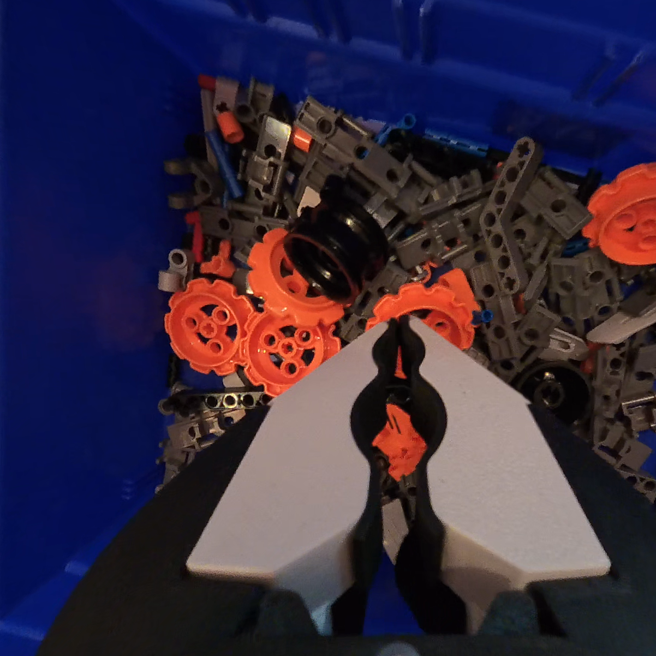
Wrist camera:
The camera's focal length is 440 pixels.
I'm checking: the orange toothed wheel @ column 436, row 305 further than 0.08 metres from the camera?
yes
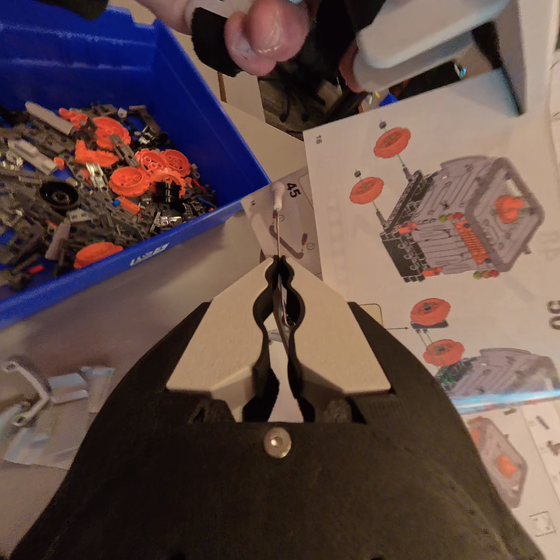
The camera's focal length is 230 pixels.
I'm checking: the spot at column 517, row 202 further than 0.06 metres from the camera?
yes
